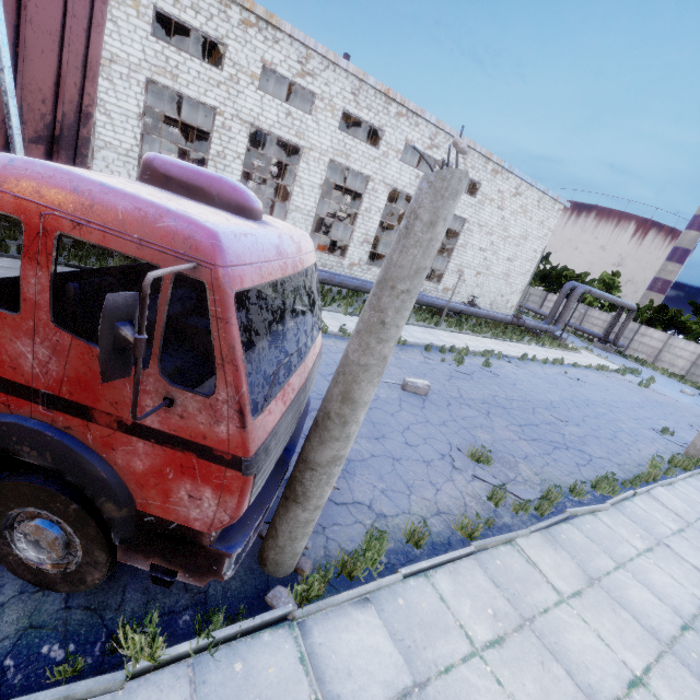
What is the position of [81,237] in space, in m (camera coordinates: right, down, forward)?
(-1.63, -0.68, 2.13)

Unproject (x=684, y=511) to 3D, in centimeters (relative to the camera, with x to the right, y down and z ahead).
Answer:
(848, 409, 888)

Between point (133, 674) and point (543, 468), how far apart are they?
8786mm

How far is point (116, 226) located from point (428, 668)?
197 inches

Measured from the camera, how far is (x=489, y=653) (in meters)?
4.09

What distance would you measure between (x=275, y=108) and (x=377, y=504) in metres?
19.2

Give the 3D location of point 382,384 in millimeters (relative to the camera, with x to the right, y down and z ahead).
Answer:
(961, 1026, 10422)

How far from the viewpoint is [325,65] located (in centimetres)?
1769

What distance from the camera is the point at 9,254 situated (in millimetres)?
10359

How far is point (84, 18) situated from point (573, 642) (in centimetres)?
979

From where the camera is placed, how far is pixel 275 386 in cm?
300

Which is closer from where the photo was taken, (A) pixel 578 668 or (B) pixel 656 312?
(A) pixel 578 668

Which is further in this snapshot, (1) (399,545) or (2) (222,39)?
(2) (222,39)

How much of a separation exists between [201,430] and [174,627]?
94.8 inches

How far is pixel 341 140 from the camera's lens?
19641mm

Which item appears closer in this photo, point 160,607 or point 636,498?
point 160,607

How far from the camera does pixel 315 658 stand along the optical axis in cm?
348

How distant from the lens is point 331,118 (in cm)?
1891

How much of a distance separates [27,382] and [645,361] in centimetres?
5036

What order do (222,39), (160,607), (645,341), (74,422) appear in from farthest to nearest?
(645,341), (222,39), (160,607), (74,422)

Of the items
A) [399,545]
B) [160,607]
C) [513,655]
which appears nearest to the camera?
[160,607]

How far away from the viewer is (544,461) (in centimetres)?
912

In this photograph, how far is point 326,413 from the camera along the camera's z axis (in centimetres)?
361
